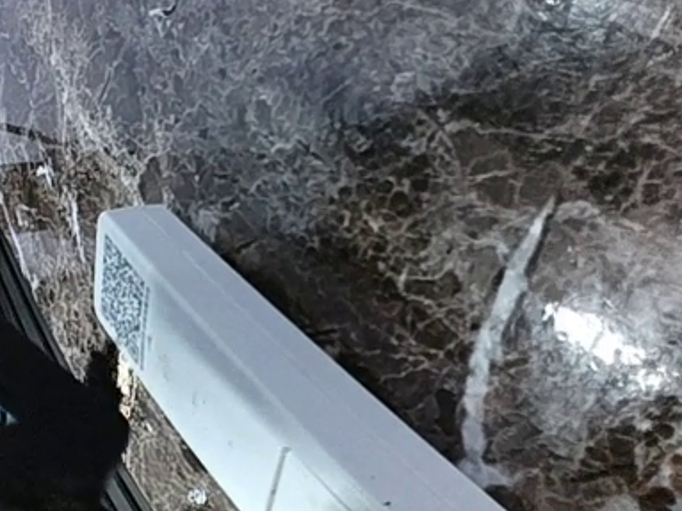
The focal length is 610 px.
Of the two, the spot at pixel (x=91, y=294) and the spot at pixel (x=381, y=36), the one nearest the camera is the spot at pixel (x=381, y=36).
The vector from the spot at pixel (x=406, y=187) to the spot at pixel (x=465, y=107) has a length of 0.7 inches.
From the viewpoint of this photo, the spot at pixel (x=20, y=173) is 11.8 inches away.
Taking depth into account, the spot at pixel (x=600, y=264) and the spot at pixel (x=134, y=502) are 8.8 inches apart.
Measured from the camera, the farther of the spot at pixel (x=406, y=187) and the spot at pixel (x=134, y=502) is the spot at pixel (x=134, y=502).
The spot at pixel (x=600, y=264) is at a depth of 3.1 inches.
